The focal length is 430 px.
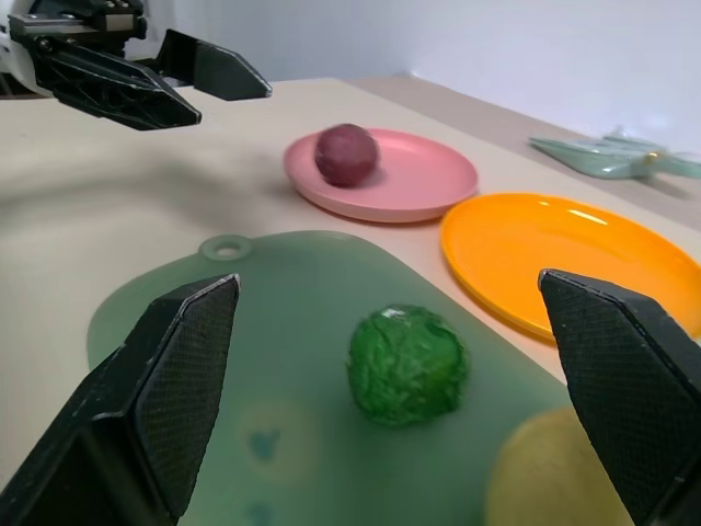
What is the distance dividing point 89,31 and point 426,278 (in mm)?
247

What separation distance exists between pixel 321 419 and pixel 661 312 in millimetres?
167

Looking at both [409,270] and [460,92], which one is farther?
[460,92]

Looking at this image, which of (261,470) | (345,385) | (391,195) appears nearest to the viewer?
(261,470)

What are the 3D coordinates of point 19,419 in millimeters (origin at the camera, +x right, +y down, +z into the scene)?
(-154, 73, 200)

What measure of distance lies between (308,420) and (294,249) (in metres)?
0.15

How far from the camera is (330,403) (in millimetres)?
217

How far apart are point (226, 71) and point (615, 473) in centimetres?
26.7

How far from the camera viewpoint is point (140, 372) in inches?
2.37

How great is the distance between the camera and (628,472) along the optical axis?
7.0 cm

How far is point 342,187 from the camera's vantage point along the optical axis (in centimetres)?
40.8

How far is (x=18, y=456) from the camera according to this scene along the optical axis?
0.19 metres

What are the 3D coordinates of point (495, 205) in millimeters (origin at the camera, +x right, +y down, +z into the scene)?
(137, -54, 393)

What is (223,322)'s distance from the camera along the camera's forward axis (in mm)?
90

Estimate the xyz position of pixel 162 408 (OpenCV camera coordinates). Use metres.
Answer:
(-0.027, 0.021, 0.062)

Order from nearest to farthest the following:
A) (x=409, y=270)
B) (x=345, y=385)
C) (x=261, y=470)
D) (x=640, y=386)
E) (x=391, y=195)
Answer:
1. (x=640, y=386)
2. (x=261, y=470)
3. (x=345, y=385)
4. (x=409, y=270)
5. (x=391, y=195)

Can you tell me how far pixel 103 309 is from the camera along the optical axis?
0.26 metres

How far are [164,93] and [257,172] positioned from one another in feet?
0.83

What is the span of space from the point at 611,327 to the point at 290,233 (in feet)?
0.94

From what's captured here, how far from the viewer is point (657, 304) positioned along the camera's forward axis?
7.3 centimetres

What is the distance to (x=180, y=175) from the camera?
16.57 inches

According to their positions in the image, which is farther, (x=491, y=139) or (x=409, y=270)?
(x=491, y=139)

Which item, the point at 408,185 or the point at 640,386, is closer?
the point at 640,386
